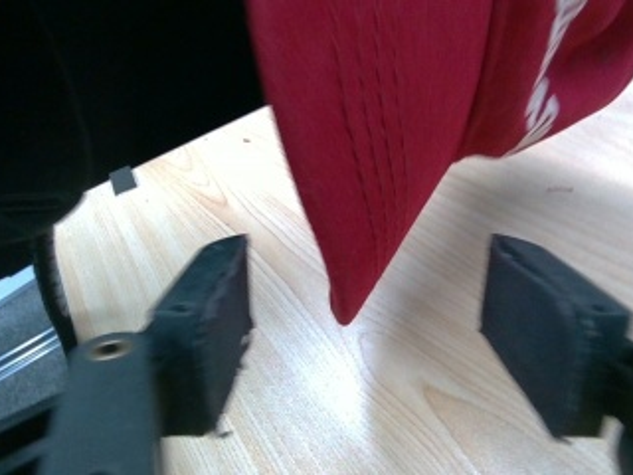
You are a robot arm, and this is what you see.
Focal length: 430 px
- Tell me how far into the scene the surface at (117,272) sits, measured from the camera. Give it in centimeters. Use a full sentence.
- Looking through the camera, the surface at (117,272) is about 30.1 centimeters away.
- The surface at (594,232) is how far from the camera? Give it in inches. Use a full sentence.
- The surface at (594,232) has a depth from the camera of 9.0 inches.
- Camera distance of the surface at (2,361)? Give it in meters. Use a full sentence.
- Measured from the camera, the surface at (2,361) is 1.333 meters away.
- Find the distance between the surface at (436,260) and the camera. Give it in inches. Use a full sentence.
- The z-distance from the camera to the surface at (436,260) is 9.5 inches.
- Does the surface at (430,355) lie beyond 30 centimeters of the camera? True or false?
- false
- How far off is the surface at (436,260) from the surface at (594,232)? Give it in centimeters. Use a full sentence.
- The real-world distance between the surface at (594,232) and the surface at (436,260) is approximately 8.7 centimeters.
